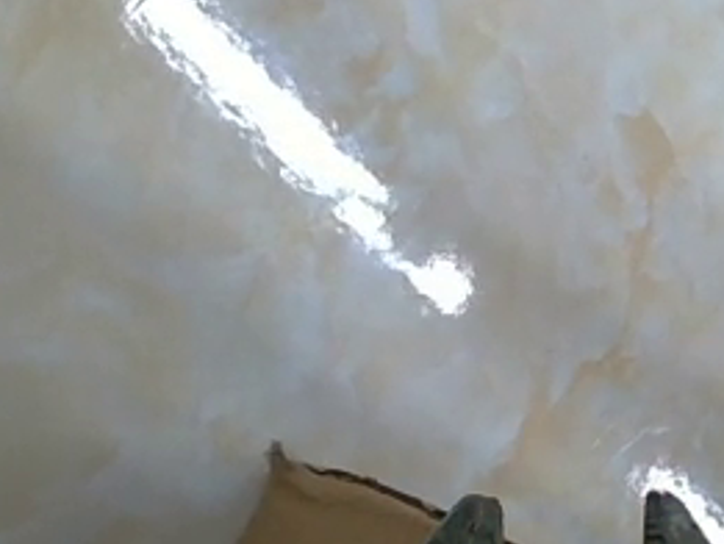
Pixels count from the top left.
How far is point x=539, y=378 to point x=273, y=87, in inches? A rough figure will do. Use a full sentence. As the crow flies, point x=539, y=378 to point x=273, y=87 is 3 inches.
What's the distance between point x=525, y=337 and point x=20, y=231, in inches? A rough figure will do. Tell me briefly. Straight-line distance, point x=525, y=337 to point x=20, y=231: 4 inches.
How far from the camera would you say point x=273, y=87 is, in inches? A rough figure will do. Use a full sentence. Point x=273, y=87 has a depth from the camera of 9 inches.
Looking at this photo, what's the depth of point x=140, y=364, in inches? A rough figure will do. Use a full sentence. The z-distance from the camera to point x=140, y=364 is 8 inches.
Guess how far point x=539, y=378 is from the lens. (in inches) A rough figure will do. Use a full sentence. The z-distance from the camera to point x=539, y=378 is 10 inches.
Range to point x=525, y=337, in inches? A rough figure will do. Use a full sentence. Seen from the camera, point x=525, y=337 lies at a depth of 10 inches.
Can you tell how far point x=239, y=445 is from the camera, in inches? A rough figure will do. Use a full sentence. Point x=239, y=445 sits 9 inches from the camera.
